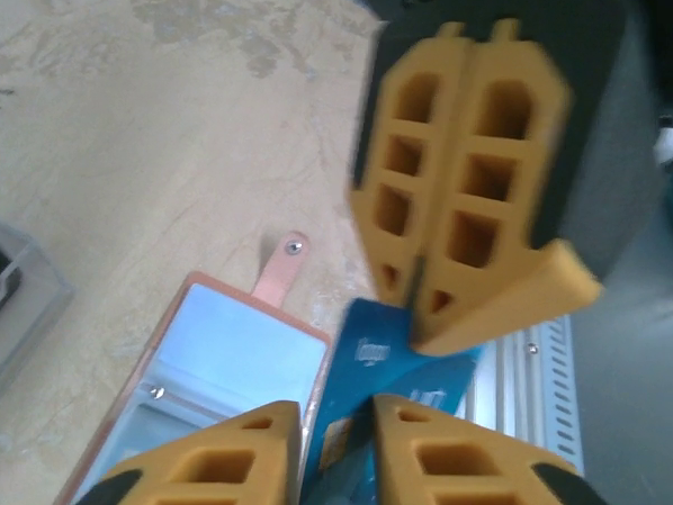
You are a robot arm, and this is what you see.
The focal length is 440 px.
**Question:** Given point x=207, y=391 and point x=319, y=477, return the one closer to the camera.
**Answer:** Point x=319, y=477 is closer to the camera.

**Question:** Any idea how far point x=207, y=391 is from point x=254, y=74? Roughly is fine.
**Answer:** It's about 29 centimeters.

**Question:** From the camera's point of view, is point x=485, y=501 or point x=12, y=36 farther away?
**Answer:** The farther one is point x=12, y=36.

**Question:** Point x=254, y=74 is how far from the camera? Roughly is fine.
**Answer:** It's 40 centimeters away.

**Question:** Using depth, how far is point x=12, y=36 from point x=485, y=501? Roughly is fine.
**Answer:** roughly 40 centimeters

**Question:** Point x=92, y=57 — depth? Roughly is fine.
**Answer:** About 33 centimeters from the camera.

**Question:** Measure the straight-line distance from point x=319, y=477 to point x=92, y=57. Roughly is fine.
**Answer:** roughly 37 centimeters

